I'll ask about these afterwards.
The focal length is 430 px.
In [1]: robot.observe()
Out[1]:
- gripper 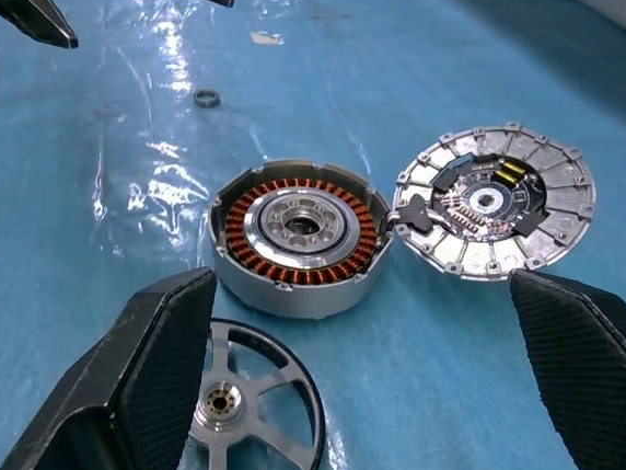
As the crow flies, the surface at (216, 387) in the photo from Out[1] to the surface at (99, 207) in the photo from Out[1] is 14.6 centimeters.
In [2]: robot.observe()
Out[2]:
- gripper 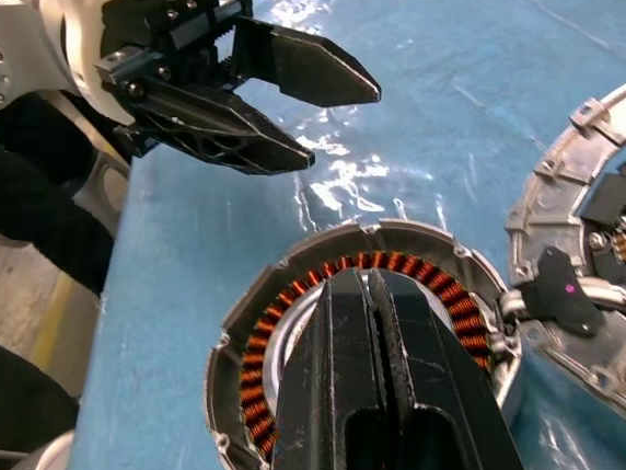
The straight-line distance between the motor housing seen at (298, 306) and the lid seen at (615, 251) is 9.3 centimeters.
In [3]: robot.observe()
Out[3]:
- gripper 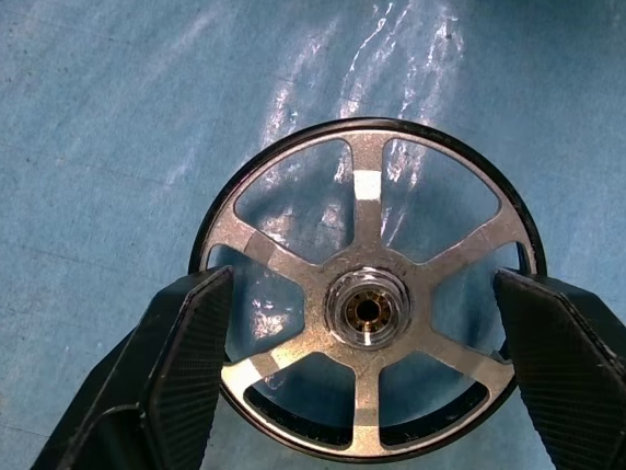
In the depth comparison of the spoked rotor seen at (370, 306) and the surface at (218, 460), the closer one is the spoked rotor seen at (370, 306).
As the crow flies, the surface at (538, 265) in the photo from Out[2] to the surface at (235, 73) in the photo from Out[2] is 16.2 centimeters.
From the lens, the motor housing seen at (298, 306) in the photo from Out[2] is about 15.0 centimeters away.
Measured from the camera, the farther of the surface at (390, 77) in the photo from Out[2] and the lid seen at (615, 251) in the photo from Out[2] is the surface at (390, 77) in the photo from Out[2].
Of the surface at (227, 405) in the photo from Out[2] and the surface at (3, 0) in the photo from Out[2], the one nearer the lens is the surface at (227, 405) in the photo from Out[2].
